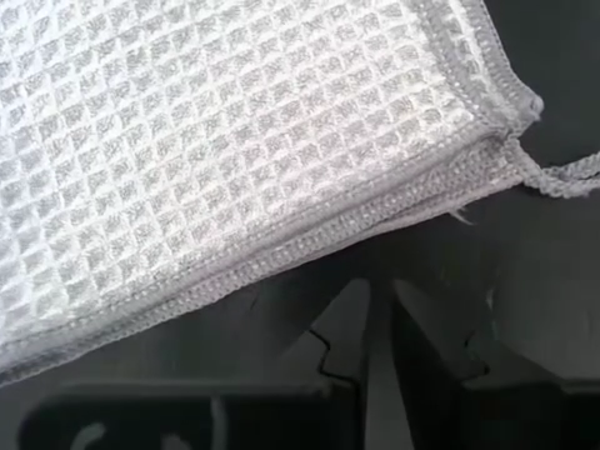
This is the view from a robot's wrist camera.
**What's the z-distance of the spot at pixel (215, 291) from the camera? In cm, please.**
12.1 centimeters

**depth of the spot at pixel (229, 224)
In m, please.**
0.118 meters

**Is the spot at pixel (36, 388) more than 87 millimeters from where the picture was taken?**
yes

